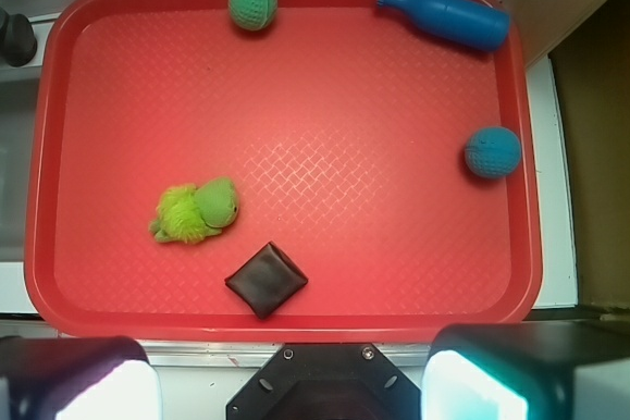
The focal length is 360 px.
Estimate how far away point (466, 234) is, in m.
0.289
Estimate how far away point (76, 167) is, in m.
0.296
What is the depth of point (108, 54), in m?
0.306
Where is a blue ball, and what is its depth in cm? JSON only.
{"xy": [492, 152], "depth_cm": 26.1}
